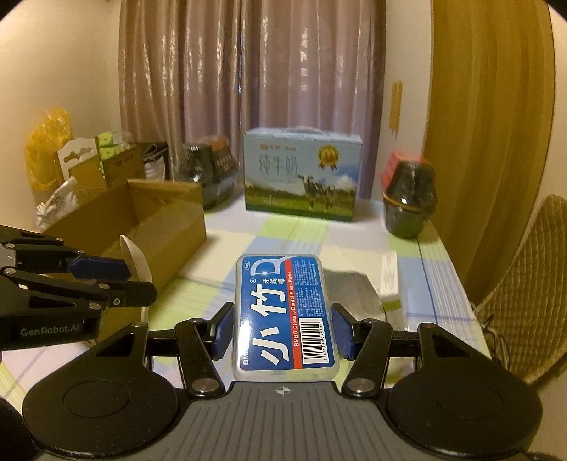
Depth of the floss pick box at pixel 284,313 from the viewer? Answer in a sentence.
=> From the lens, the floss pick box at pixel 284,313 is about 12.4 cm away.
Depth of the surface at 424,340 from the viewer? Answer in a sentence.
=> From the lens, the surface at 424,340 is about 7.4 cm away.
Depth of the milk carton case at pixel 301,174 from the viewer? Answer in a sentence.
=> From the lens, the milk carton case at pixel 301,174 is about 59.9 cm away.
